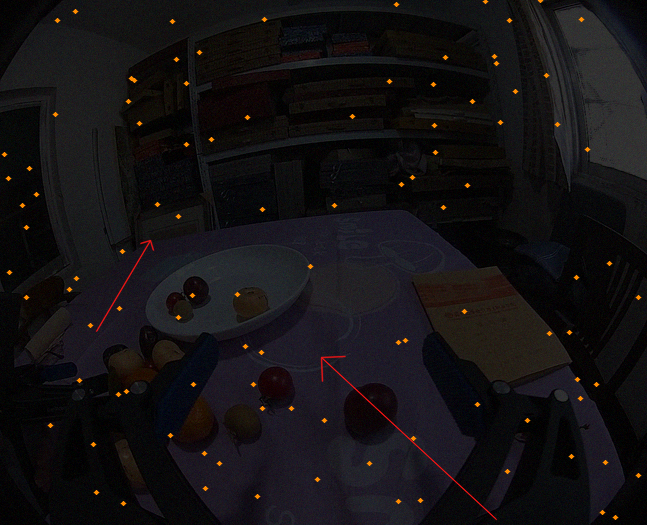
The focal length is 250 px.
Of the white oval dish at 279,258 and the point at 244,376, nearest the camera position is the point at 244,376.
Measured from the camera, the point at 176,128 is 1.5m away.
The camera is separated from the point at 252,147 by 1.3m.
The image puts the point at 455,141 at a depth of 1.2m.
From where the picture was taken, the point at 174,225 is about 1.4m away.
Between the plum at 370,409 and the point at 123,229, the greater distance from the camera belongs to the point at 123,229.
